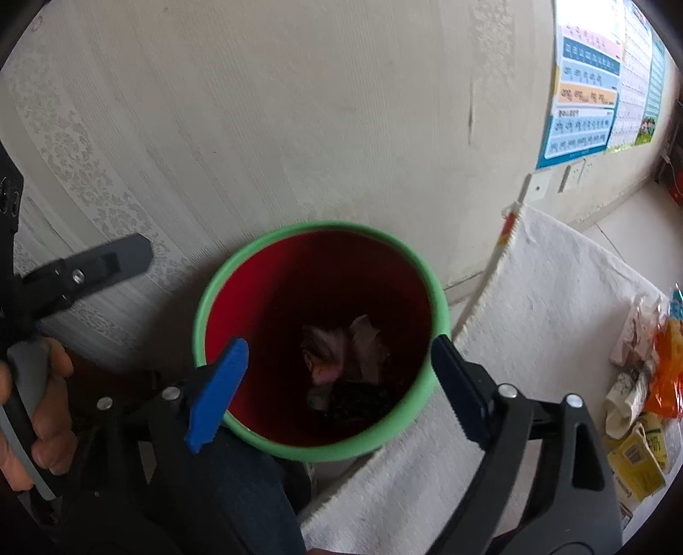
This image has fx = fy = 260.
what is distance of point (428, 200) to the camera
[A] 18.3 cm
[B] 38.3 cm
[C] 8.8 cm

[B] 38.3 cm

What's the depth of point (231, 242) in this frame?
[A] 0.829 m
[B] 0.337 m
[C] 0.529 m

[B] 0.337 m

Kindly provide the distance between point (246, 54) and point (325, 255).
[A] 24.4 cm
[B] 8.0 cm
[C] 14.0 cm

[A] 24.4 cm

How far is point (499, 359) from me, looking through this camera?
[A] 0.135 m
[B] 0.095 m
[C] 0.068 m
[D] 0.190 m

[D] 0.190 m

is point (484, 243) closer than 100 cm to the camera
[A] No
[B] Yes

[B] Yes

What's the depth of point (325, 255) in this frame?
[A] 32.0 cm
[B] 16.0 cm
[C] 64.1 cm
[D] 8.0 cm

[A] 32.0 cm

